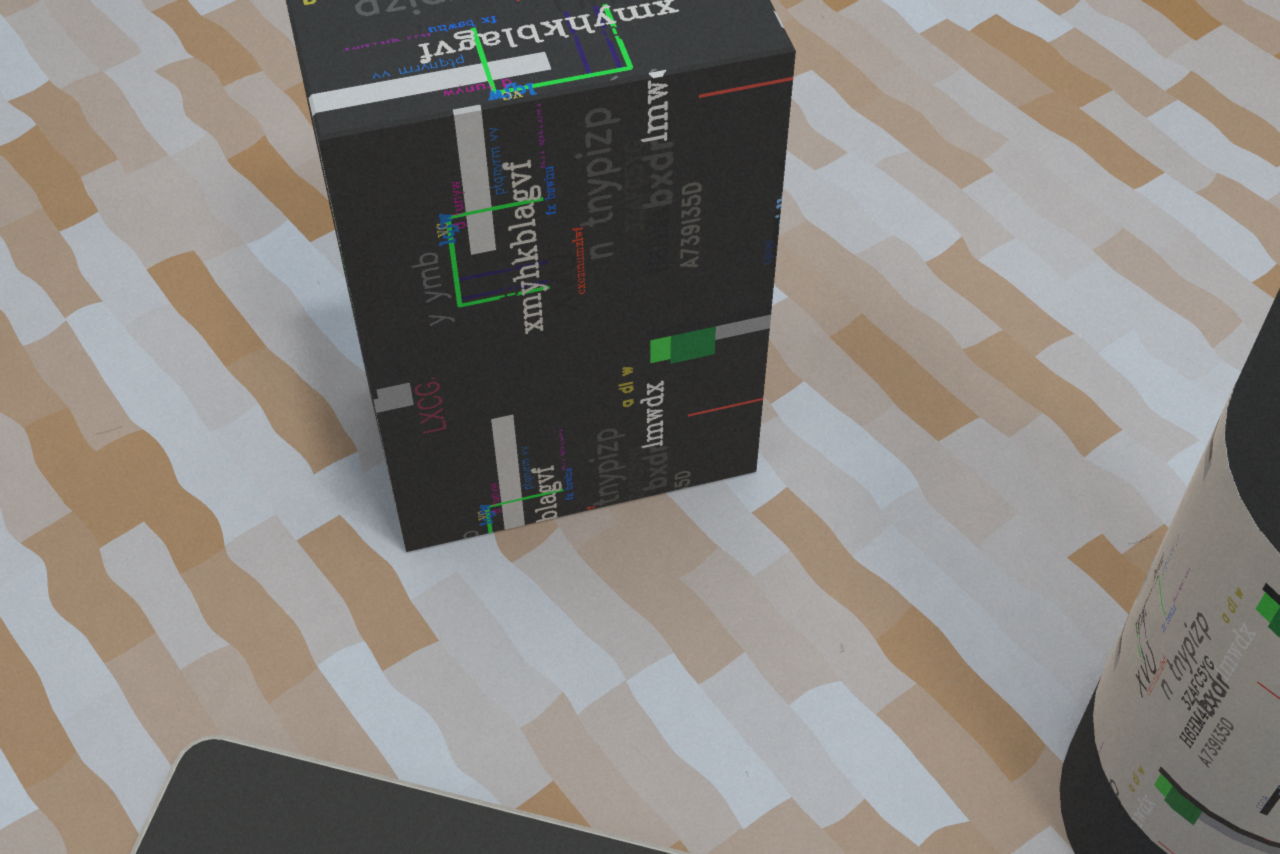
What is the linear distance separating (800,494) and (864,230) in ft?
0.355

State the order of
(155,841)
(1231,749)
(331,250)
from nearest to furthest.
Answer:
(1231,749), (155,841), (331,250)

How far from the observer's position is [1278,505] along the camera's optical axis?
28.1cm

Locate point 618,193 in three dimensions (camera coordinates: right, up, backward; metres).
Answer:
(-0.005, 0.053, -0.374)

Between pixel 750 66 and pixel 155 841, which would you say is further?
pixel 155 841

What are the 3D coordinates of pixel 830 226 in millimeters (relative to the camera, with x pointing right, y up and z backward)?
(62, 66, -540)

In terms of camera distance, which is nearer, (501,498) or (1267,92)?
(501,498)

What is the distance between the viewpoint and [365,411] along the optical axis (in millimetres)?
494

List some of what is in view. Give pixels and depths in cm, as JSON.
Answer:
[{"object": "box", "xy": [553, 242], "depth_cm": 38.1}]

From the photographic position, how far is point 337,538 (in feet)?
1.532

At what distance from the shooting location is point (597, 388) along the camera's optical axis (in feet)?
1.405

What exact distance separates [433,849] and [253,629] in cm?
8.7

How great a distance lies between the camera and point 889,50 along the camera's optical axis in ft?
1.943

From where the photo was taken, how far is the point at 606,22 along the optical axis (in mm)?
359

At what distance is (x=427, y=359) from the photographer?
0.401 meters

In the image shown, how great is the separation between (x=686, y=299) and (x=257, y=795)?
16.3cm

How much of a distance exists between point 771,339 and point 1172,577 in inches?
7.94

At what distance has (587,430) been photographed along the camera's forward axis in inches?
17.38
